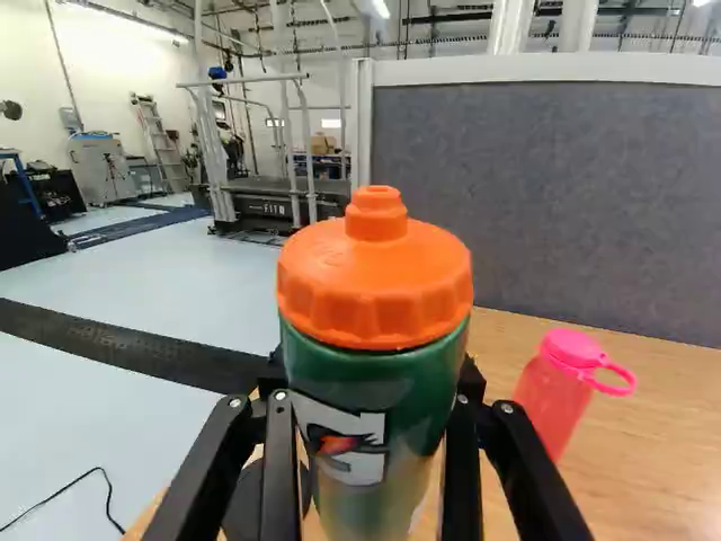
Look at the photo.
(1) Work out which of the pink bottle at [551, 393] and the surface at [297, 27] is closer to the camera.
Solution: The pink bottle at [551, 393].
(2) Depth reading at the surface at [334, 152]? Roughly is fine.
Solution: ~17 feet.
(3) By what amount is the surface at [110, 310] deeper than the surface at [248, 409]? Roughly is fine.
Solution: ~6 feet.
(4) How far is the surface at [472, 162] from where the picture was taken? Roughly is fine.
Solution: ~2 feet.
